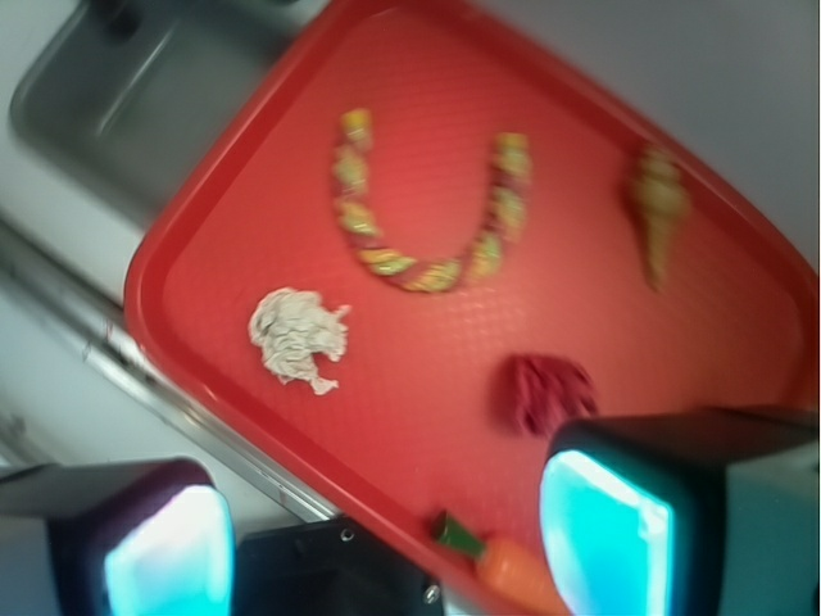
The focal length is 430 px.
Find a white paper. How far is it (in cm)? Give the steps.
Pixel: (298, 338)
Edge pixels: (247, 328), (345, 349)
Apparent size = √((345 − 247)² + (349 − 328)²) = 100 px
Physical size ≈ 5.3 cm
Distance = focal length × physical size ÷ apparent size = 430 × 5.3 ÷ 100 = 22.8 cm
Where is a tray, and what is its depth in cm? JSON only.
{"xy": [719, 258], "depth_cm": 26.1}
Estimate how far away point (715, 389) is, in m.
0.259
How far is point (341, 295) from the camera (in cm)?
25.3
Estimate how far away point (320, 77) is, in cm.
25.6
